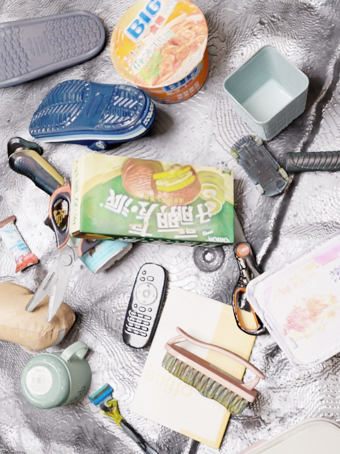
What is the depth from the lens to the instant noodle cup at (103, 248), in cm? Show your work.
Edge pixels: (55, 210), (127, 253)
Actual size across the line of sight ~ 13.4 cm
Apparent size = sqrt((127 - 55)**2 + (253 - 210)**2) = 84 px
Focal length ~ 580 px
Depth = focal length * actual size / apparent size = 580 * 13.4 / 84 = 92.5 cm
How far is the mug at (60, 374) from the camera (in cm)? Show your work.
Edge pixels: (20, 375), (91, 375)
Actual size across the line of sight ~ 11.0 cm
Apparent size = 91 - 20 = 71 px
Depth = focal length * actual size / apparent size = 580 * 11.0 / 71 = 89.9 cm
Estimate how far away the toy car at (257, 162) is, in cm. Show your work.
Edge pixels: (239, 139), (282, 192)
Actual size across the line of sight ~ 10.4 cm
Apparent size = sqrt((282 - 239)**2 + (192 - 139)**2) = 68 px
Depth = focal length * actual size / apparent size = 580 * 10.4 / 68 = 88.7 cm
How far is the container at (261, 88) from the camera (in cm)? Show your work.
Edge pixels: (242, 119), (300, 69)
Actual size across the line of sight ~ 11.3 cm
Apparent size = sqrt((300 - 242)**2 + (119 - 69)**2) = 77 px
Depth = focal length * actual size / apparent size = 580 * 11.3 / 77 = 85.1 cm
